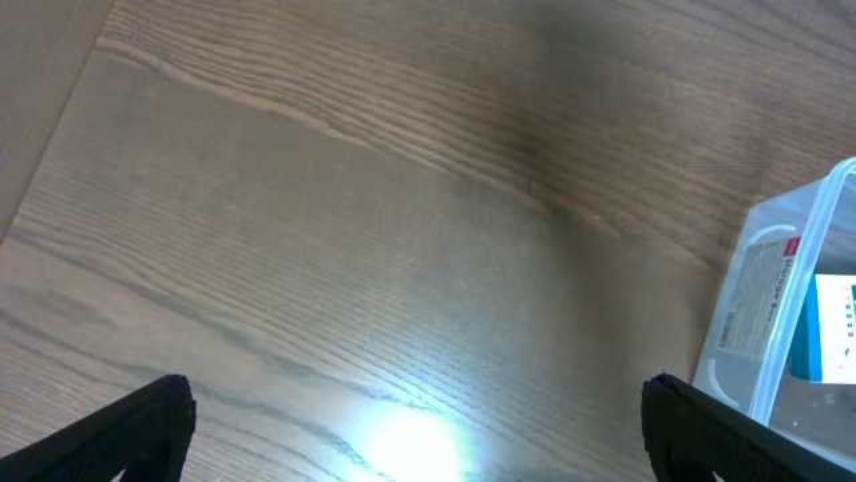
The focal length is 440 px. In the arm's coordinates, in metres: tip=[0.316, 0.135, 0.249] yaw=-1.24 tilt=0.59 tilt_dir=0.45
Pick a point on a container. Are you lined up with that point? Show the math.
Container: pixel (804, 409)
Spot straight below the gripper: (451, 325)
Offset right in the image ≈ 0.266 m
Offset up in the image ≈ -0.057 m
Image right, in the arm's axes = (cos(yaw), sin(yaw)) = (cos(-1.24), sin(-1.24)) = (0.325, -0.946)
Image up, in the arm's axes = (-sin(yaw), cos(yaw)) = (0.946, 0.325)
Move = offset right * image right + offset up * image up = 0.266 * (0.325, -0.946) + (-0.057) * (0.946, 0.325) = (0.033, -0.270) m
Target = tip + move = (0.316, 0.135) + (0.033, -0.270) = (0.349, -0.135) m
Distance to move = sqrt(0.033^2 + (-0.270)^2) = 0.272 m
Lined up (within 0.02 m)? 0.272 >= 0.02, so no
